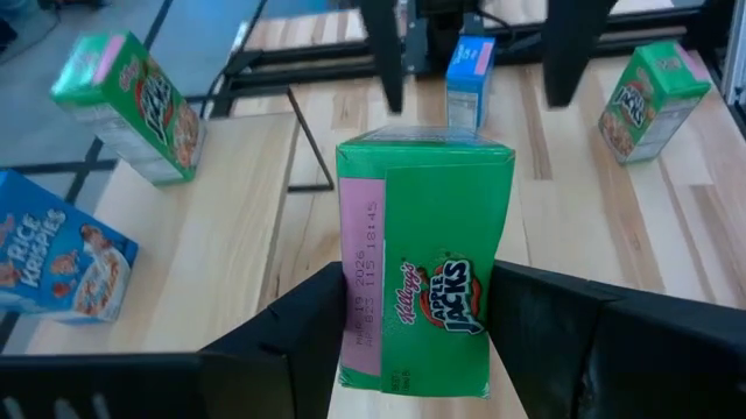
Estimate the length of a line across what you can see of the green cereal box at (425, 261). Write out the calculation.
Physical size ≈ 3.8 cm
Endpoints: (342, 259), (494, 263)
Size in the image = √((494 − 342)² + (263 − 259)²) = 152 px
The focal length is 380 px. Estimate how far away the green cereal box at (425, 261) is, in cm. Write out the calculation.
Depth = focal length × physical size ÷ size in the image = 380 × 3.8 ÷ 152 = 9.5 cm
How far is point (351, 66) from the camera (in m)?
0.633
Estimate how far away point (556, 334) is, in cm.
6.8
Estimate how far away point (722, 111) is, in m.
0.489
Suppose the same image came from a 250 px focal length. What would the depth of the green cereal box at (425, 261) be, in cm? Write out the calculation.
Depth = focal length × physical size ÷ size in the image = 250 × 3.8 ÷ 152 = 6.2 cm
